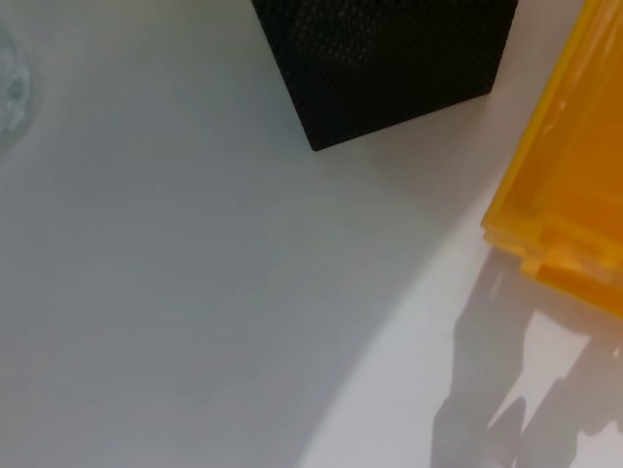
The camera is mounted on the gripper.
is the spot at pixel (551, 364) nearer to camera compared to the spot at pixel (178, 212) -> Yes
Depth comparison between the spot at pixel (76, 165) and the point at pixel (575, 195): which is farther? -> The spot at pixel (76, 165)
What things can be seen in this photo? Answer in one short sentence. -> There is a black textured object, an orange plastic container and part of a clear object on a pale surface.
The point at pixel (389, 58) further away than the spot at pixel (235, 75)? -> No
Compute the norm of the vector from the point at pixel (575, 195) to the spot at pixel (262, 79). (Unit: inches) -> ~5.0 inches
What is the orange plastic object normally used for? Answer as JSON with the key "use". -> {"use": "probably holding or storing small items"}
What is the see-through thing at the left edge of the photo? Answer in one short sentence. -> It is a clear, rounded object that looks like glass or plastic, but too little of it shows to say what it is.
